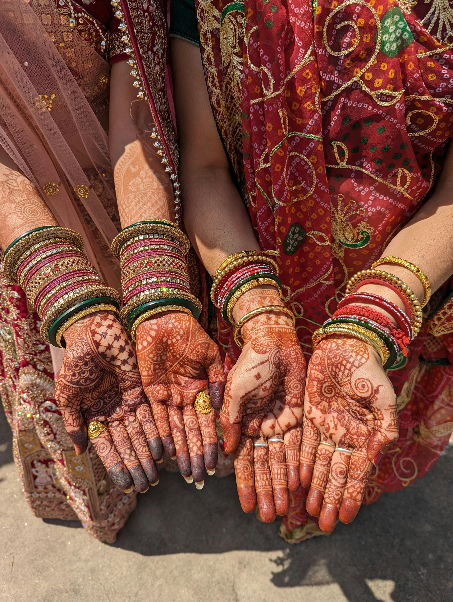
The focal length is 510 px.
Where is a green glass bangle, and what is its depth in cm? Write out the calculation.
Position in the image: (159, 304)
Edge pixels: (129, 315), (193, 303)
Span in pixels = sqrt((193 - 129)^2 + (315 - 303)^2) = 65 px
True span: about 5.9 cm
Distance = focal length * true span / span in pixels = 510 * 5.9 / 65 = 46.3 cm
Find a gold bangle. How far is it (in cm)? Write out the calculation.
Position in the image: (398, 286)
Edge pixels: (358, 271), (422, 317)
Span in pixels = sqrt((422 - 358)^2 + (317 - 271)^2) = 79 px
True span: about 7.0 cm
Distance = focal length * true span / span in pixels = 510 * 7.0 / 79 = 45.2 cm
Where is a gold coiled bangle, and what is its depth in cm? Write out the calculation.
Position in the image: (355, 333)
Edge pixels: (314, 330), (386, 345)
Span in pixels = sqrt((386 - 314)^2 + (345 - 330)^2) = 74 px
True span: about 6.4 cm
Distance = focal length * true span / span in pixels = 510 * 6.4 / 74 = 44.1 cm
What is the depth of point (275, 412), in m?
0.463
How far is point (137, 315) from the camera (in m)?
0.466
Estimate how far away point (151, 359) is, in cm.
46.1
